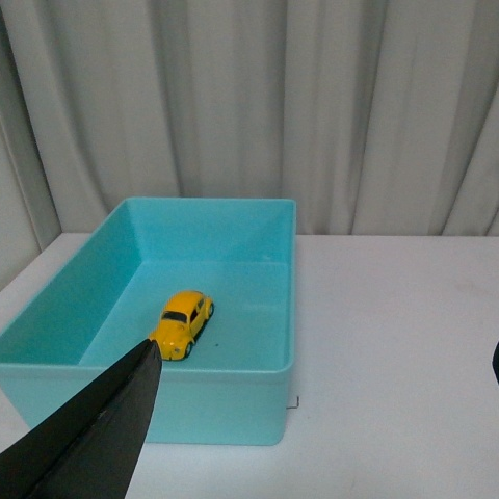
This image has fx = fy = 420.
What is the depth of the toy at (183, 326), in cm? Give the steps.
Physical size ≈ 4.4 cm
Opposite edges: (161, 314), (197, 334)
Size in pixels = √((197 - 161)² + (334 - 314)²) = 41 px
Distance from the camera = focal length · physical size / size in pixels = 420 · 4.4 / 41 = 45.1 cm
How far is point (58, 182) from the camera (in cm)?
58.7
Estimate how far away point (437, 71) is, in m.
0.497
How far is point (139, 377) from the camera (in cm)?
8.7
